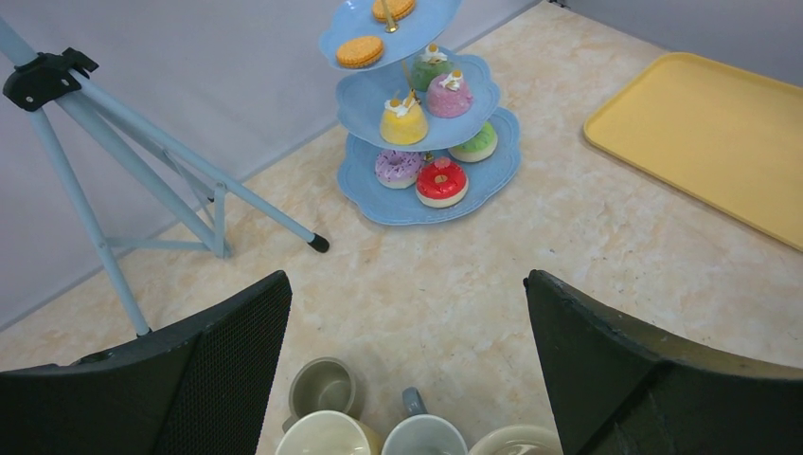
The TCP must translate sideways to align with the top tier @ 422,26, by 1.4 centimeters to the right.
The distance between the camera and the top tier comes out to 41.3 centimeters.
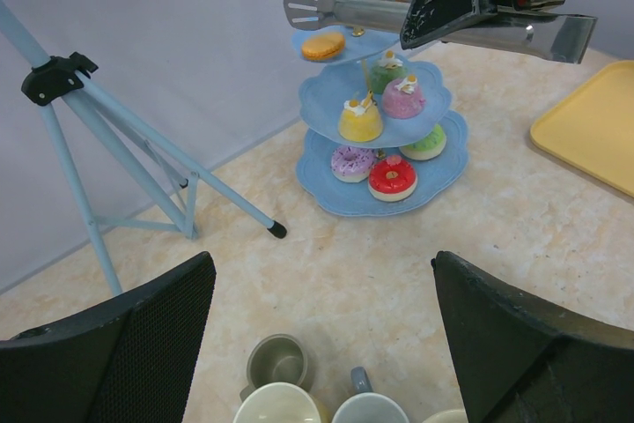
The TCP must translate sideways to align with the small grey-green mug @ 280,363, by 5.0 centimeters to the left.
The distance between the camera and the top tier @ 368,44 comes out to 41.2 centimeters.
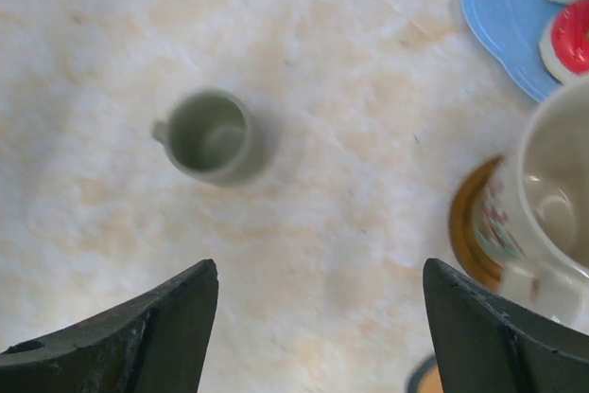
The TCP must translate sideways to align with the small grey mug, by 9.5 centimeters to the left.
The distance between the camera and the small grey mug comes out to 33.4 centimeters.
